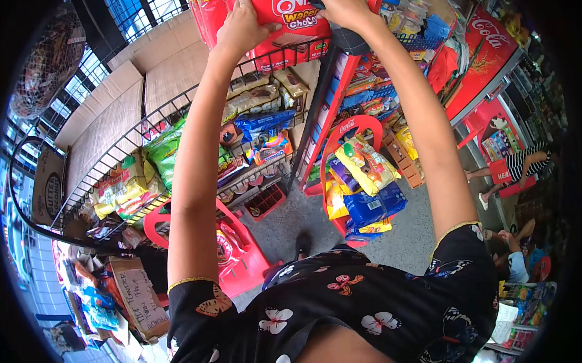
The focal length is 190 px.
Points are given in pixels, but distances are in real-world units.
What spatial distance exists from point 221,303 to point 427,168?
1.052ft

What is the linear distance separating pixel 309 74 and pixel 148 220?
0.784 metres

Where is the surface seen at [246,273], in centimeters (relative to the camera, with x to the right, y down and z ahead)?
(-22.4, 47.4, 86.0)

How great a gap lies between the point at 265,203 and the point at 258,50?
3.673ft

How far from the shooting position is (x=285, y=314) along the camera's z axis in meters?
0.169

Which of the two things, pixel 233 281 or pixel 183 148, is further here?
pixel 233 281

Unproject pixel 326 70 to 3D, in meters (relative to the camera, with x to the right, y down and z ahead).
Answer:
(0.089, -0.272, 0.399)

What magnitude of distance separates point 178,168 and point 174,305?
16.5 centimetres

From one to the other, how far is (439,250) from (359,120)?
25.81 inches

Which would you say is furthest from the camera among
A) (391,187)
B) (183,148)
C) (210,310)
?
(391,187)

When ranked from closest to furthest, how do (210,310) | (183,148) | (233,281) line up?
(210,310) < (183,148) < (233,281)

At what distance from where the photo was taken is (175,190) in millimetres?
207

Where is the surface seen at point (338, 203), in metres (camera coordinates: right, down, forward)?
(0.228, 0.105, 0.886)

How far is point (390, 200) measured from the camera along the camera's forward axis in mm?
651

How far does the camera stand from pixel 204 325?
13.1 cm

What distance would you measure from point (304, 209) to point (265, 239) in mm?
368

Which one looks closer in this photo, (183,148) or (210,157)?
(183,148)

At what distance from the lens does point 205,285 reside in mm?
167

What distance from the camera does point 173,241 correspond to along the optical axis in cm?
18.7

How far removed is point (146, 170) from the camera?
0.431m

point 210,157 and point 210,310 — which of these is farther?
point 210,157

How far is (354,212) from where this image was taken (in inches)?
25.74

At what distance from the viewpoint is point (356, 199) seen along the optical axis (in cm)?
66.4
